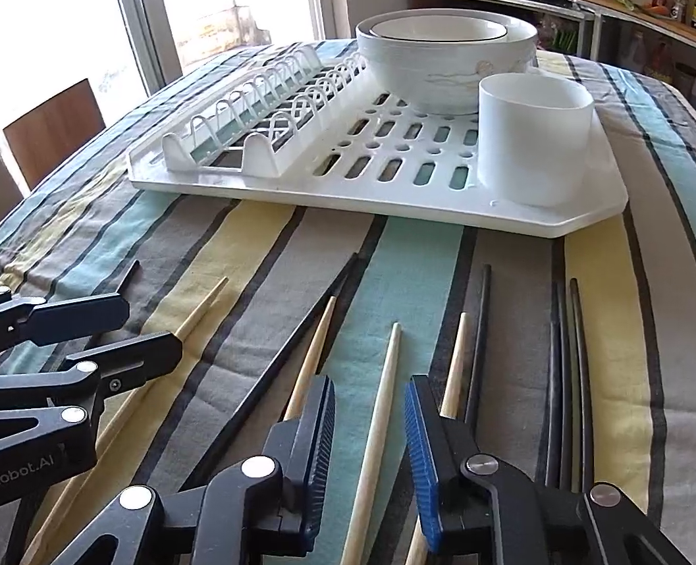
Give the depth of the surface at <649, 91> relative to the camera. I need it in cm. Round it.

roughly 37 cm

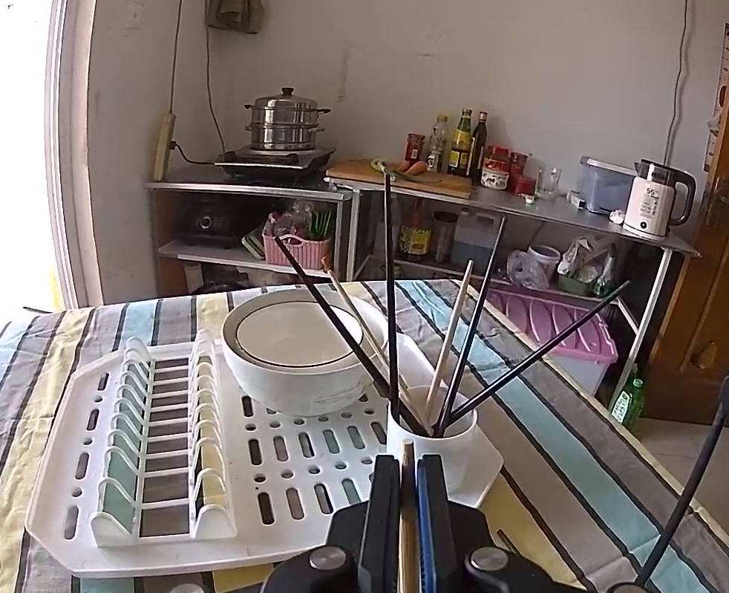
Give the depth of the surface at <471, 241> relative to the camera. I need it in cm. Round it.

roughly 165 cm

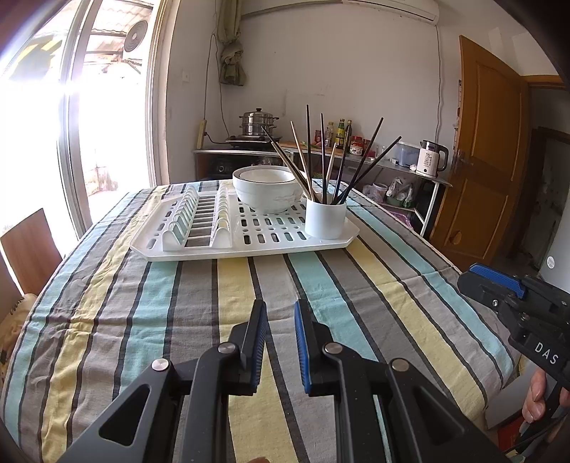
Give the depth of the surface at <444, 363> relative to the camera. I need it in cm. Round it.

roughly 17 cm

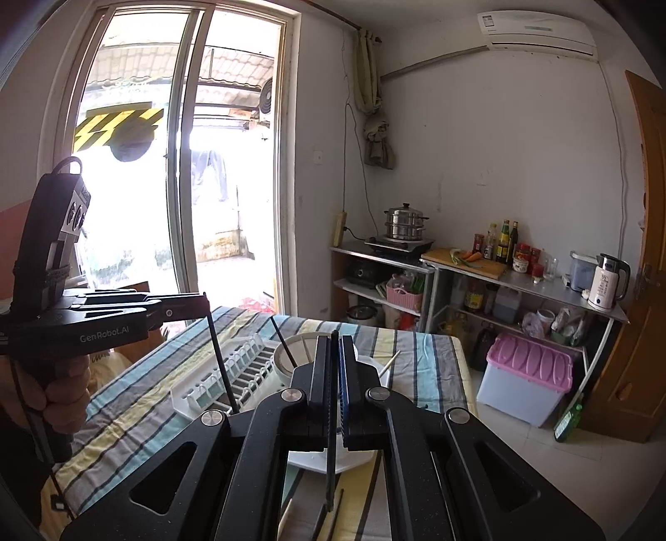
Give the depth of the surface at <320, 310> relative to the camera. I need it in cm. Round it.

roughly 186 cm

